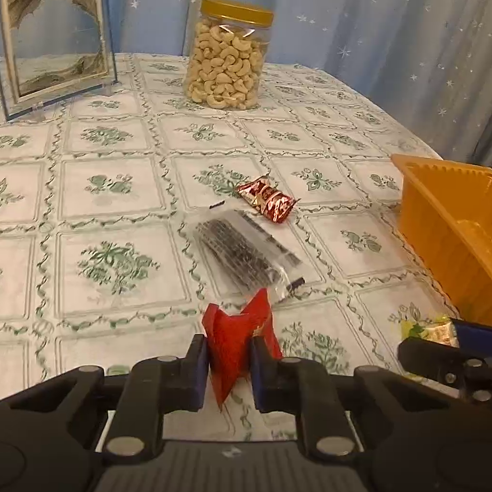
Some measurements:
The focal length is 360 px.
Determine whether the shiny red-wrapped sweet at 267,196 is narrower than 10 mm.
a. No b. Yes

a.

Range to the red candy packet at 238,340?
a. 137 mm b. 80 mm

a.

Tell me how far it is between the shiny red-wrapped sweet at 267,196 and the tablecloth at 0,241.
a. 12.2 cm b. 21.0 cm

b.

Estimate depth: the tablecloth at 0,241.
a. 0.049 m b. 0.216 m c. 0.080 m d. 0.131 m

b.

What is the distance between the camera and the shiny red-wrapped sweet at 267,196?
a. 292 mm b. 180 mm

a.

